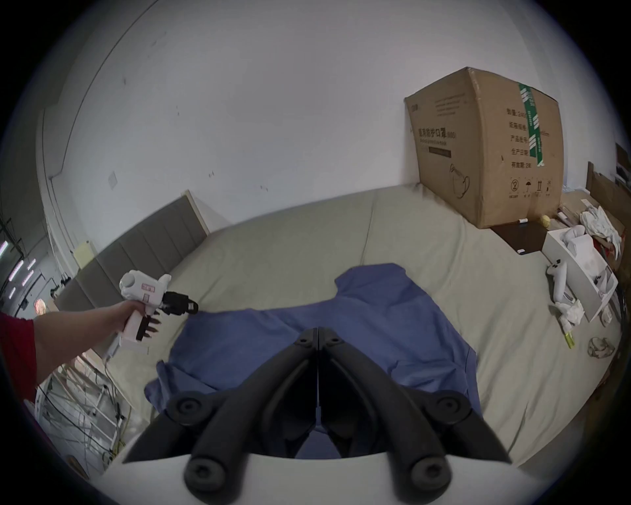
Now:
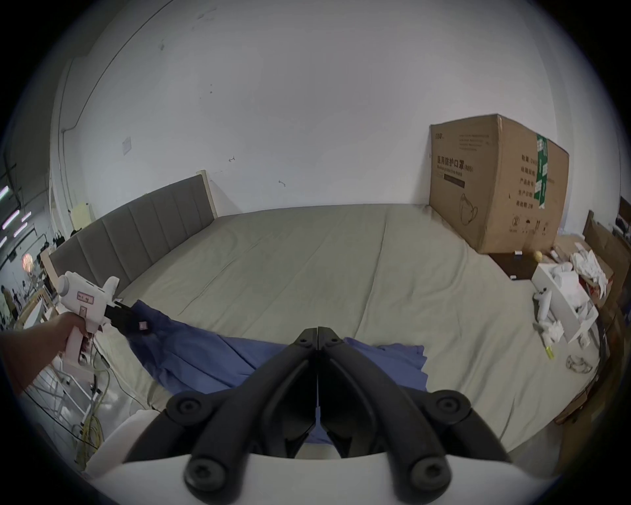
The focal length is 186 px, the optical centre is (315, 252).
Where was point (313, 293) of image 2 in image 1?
[293, 302]
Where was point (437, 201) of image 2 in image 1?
[427, 176]
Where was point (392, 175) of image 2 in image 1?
[375, 158]
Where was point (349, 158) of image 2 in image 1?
[326, 149]
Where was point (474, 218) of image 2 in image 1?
[467, 188]
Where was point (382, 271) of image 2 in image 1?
[368, 265]
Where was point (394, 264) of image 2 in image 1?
[381, 255]
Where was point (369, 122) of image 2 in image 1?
[340, 108]
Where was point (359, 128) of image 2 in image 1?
[330, 116]
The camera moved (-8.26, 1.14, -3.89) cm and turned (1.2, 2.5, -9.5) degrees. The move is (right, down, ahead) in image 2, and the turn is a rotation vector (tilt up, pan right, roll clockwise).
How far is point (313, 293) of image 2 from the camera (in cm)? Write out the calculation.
Same point in image 1: (293, 302)
Lens distortion: small
With the camera's turn undone = (293, 302) rotated by (-1.2, -2.5, 9.5) degrees = (276, 301)
Parallax in x = 276 - 313 = -37 px
Pixels from centre = 276 - 315 = -39 px
Depth = (focal length × move right - pixels from centre × move ahead) / parallax = (186 × (-8.26) - (-39) × (-3.89)) / (-37) = (-1536.36 - 151.71) / (-37) = -1688.07 / (-37) = 45.6 cm
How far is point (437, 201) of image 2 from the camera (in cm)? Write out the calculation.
Same point in image 1: (427, 176)
Lens distortion: too large to triangulate
Depth ≈ 88.2 cm
